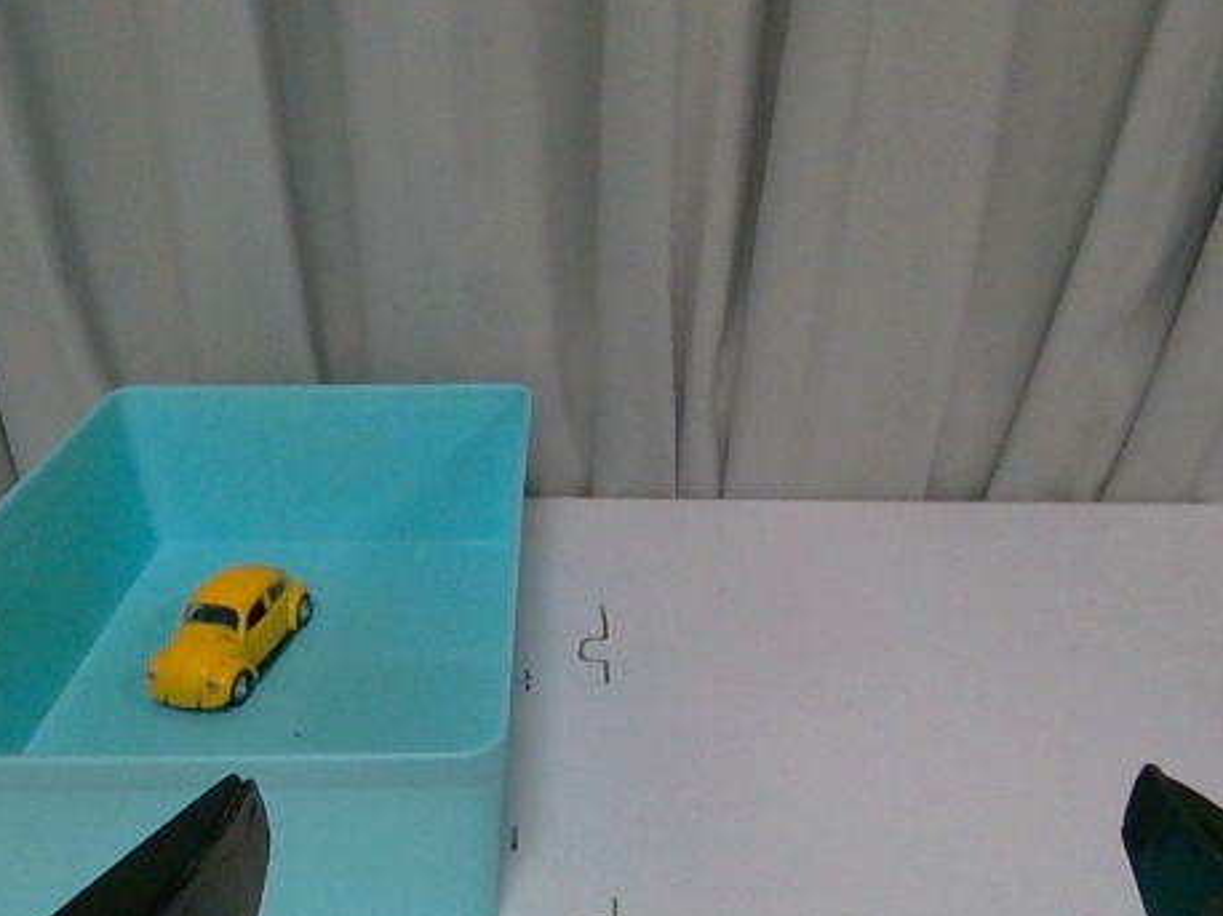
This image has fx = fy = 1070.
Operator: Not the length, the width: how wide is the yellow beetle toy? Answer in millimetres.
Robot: 45
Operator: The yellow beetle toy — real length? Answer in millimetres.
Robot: 83
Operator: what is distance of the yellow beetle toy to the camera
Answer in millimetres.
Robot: 499
